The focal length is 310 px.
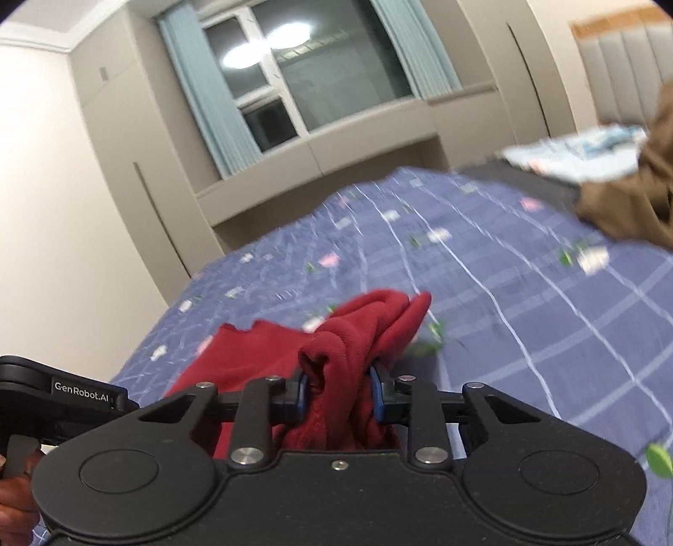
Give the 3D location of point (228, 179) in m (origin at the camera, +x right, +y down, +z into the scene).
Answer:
(-0.619, -0.609, 1.569)

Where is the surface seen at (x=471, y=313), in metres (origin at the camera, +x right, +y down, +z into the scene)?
(0.128, 0.024, 0.292)

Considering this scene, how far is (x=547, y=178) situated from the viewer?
0.659m

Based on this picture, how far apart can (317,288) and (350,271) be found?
64 mm

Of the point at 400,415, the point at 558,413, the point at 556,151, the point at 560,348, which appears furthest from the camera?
the point at 556,151

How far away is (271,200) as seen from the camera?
173.5cm

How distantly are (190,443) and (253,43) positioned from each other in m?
2.614

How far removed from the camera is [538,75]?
1.296 metres

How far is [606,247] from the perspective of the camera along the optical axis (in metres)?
0.266

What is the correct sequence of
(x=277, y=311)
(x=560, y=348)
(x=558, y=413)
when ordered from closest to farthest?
(x=558, y=413) → (x=560, y=348) → (x=277, y=311)

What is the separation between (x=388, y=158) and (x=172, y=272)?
145.7 centimetres

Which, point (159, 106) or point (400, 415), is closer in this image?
point (400, 415)

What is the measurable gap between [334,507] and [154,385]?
1.724 feet

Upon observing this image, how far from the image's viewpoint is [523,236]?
1.228 feet

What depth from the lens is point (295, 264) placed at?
726 millimetres

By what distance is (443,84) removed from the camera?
68.11 inches

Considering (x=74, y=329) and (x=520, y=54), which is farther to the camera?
(x=520, y=54)

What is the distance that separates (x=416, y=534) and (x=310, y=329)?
15.25 inches

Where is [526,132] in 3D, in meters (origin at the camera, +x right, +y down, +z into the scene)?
(1.108, -0.942, 1.467)

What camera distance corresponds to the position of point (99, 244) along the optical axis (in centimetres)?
136.2

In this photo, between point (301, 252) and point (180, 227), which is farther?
point (180, 227)

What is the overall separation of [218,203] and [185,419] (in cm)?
175.6

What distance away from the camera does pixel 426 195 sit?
75.0 centimetres
